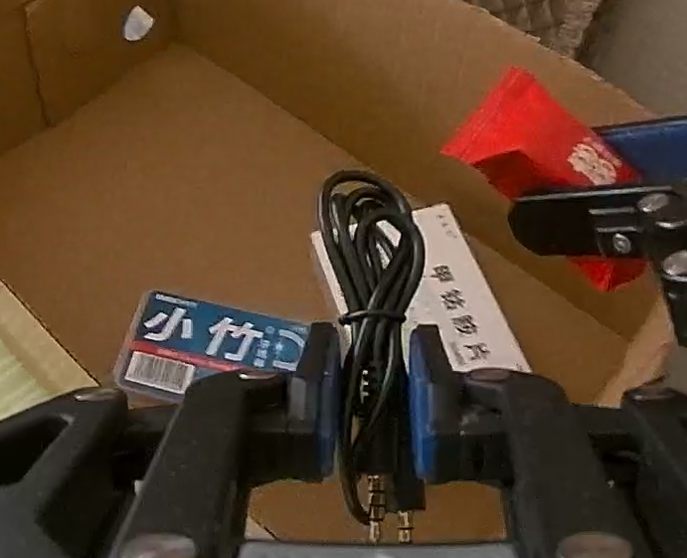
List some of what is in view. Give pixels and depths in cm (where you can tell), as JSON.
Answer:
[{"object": "white medicine box", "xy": [472, 314], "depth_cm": 32.9}, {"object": "blue packet", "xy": [214, 349], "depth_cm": 30.0}, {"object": "coiled black audio cable", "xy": [373, 265]}]

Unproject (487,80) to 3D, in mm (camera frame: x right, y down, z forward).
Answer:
(62, -85, 308)

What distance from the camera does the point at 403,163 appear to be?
384mm

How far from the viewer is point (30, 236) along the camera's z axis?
35.7cm

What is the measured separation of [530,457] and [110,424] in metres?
0.051

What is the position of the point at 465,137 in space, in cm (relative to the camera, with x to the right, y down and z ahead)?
(3.4, -3.9, 20.0)

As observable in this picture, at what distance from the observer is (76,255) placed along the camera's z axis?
35.6cm

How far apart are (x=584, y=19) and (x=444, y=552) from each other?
0.685 meters

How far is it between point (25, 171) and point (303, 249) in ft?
0.522

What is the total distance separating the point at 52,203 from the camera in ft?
1.218

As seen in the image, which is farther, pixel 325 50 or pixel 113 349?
pixel 325 50

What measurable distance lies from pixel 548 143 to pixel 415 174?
193mm

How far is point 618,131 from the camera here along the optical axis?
0.202 meters

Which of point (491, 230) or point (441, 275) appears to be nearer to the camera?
point (441, 275)

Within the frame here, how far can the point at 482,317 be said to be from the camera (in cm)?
32.9

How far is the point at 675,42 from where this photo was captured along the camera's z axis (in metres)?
0.696

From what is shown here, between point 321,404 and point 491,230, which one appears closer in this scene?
point 321,404

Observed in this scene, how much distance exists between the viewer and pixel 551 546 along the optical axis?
0.213 feet
